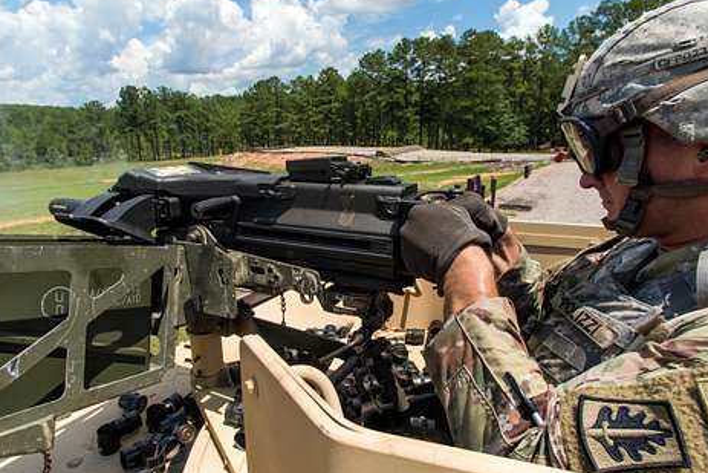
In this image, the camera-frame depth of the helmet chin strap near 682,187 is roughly 63.6 centimetres.
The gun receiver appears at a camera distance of 108.2 centimetres.
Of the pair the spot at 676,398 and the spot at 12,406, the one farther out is the spot at 12,406.
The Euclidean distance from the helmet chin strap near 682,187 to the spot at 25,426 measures 83.5 centimetres.
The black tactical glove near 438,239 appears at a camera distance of 80.6 centimetres.
